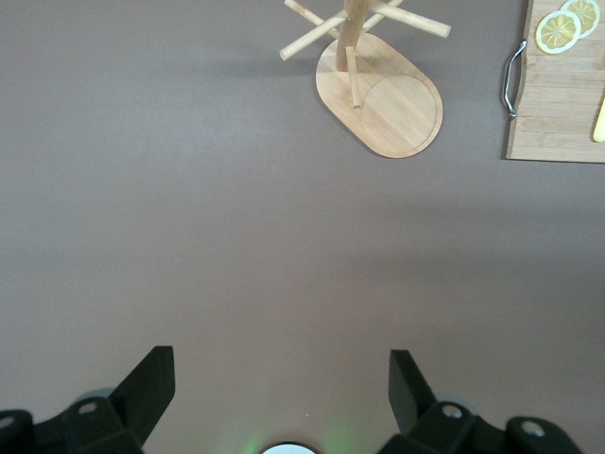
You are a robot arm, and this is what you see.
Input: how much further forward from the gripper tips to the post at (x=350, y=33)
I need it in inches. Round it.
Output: 10 inches.
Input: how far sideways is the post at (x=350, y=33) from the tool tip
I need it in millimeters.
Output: Right 59 millimeters.
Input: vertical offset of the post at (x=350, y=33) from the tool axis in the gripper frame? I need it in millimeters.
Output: Up 257 millimeters.
